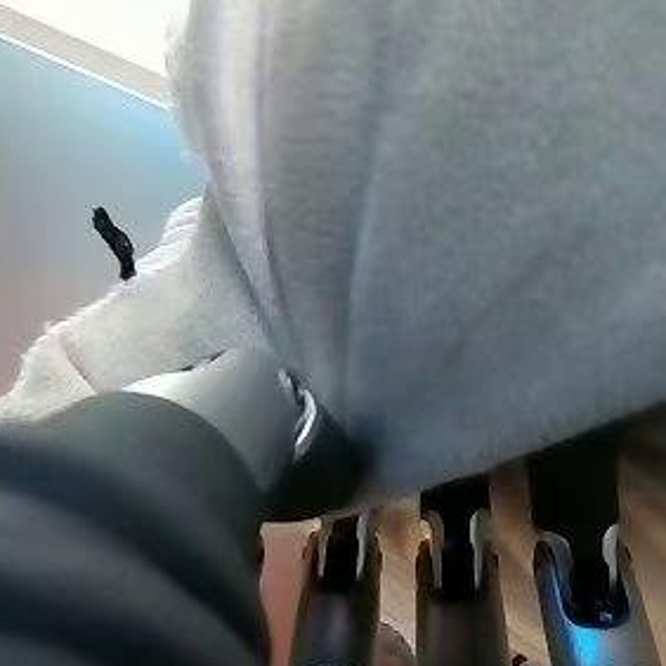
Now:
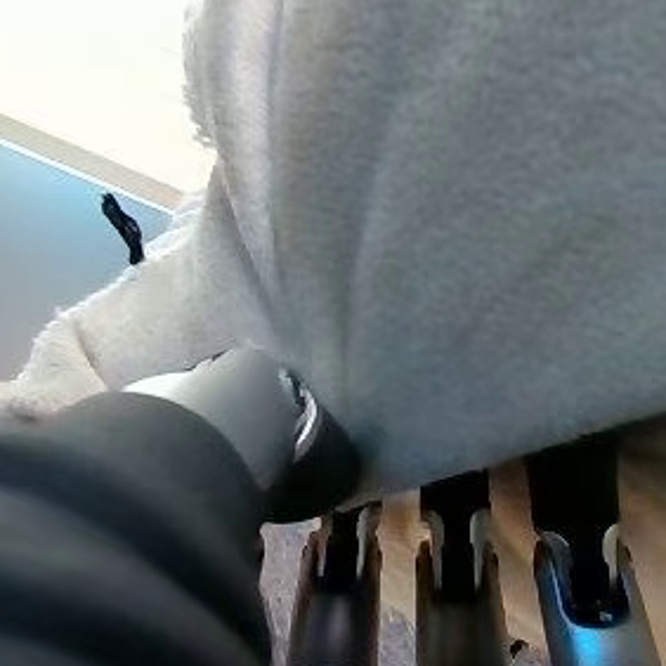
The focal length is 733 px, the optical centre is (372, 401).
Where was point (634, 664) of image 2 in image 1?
on the gripper
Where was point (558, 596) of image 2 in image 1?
on the gripper
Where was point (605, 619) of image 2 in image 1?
on the gripper
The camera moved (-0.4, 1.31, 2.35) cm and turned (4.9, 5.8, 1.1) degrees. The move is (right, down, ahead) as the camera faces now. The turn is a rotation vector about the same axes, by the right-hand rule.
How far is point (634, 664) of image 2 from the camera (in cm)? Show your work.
Match in image 1: it moves with the camera, so can't triangulate
Depth by eye ≈ 9.9 cm
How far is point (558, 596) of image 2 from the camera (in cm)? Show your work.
Match in image 1: it moves with the camera, so can't triangulate
Depth by eye ≈ 10.6 cm
